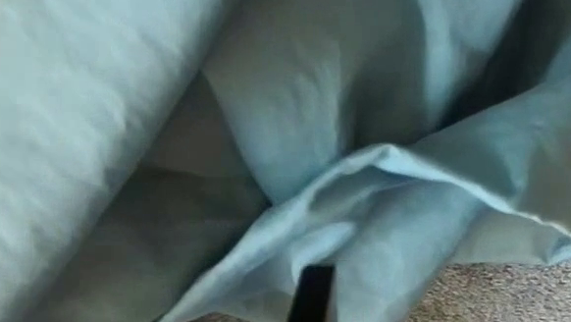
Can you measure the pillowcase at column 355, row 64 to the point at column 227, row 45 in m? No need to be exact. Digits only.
0.04
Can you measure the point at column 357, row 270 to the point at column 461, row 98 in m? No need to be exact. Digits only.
0.07
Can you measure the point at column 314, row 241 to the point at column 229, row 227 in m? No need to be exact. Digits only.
0.03
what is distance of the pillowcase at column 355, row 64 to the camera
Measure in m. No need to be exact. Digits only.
0.23
